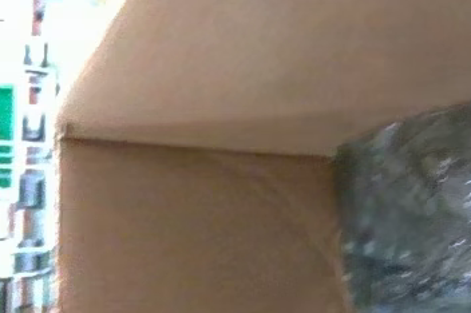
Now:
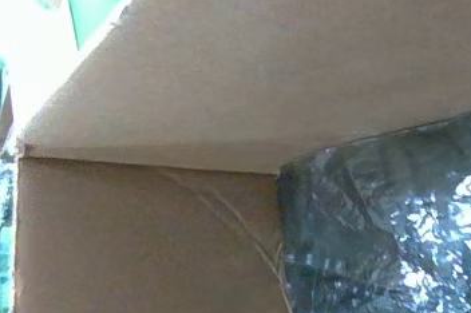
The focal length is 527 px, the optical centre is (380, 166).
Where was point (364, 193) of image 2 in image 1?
[433, 173]
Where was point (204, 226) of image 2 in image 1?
[256, 213]
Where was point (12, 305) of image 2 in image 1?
[57, 298]
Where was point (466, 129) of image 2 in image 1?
out of view
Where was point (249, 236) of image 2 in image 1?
[304, 223]
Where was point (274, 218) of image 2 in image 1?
[331, 204]
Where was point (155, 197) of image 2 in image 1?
[204, 181]
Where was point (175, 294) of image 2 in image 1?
[228, 287]
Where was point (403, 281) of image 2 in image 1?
out of view
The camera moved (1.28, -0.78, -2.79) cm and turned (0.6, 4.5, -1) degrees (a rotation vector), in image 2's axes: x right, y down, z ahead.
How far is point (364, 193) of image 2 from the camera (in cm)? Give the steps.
Match in image 1: (433, 173)
Lens distortion: small
With the camera's turn undone = (433, 173) rotated by (-0.6, -4.5, 1) degrees = (391, 179)
Shift in x = 391 - 364 = 27 px
Pixels from centre = 391 - 380 = 11 px
Depth = (focal length × move right - pixels from centre × move ahead) / shift = (527 × 1.28 - 11 × (-2.79)) / 27 = (674.56 - (-30.69)) / 27 = 705.25 / 27 = 26.1 cm
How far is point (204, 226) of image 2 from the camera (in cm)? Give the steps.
Match in image 1: (256, 213)
Lens distortion: small
With the camera's turn undone = (256, 213) rotated by (-0.6, -4.5, 1) degrees = (210, 217)
Shift in y = 217 - 226 = -9 px, too small to triangulate
Depth ≈ 27.7 cm
